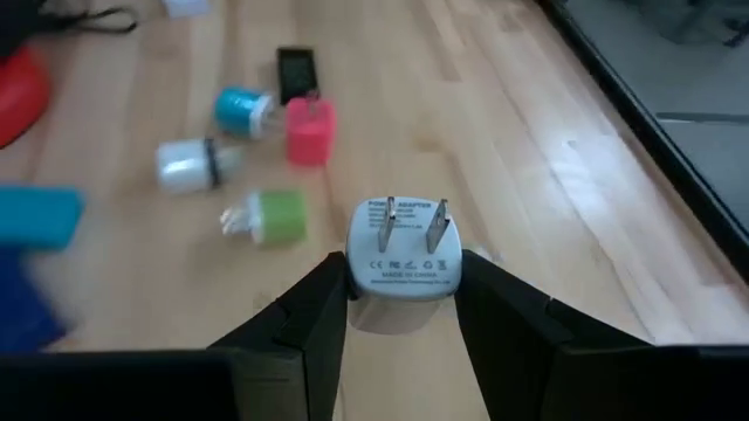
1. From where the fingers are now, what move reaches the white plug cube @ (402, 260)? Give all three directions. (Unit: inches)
left: 0.1 in, up: 0.3 in, back: 0.3 in
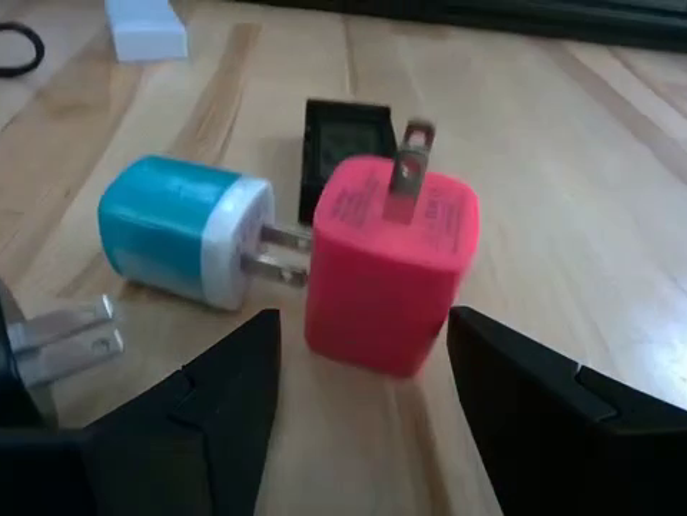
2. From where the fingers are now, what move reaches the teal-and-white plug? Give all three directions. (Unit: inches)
left: 1.7 in, up: 1.0 in, forward: 0.2 in
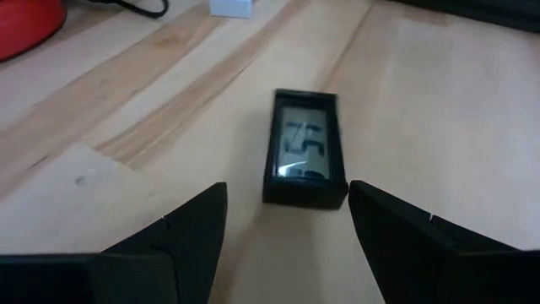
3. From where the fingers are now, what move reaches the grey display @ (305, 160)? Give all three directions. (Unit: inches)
right: 0.2 in, up: 0.4 in, forward: 0.6 in
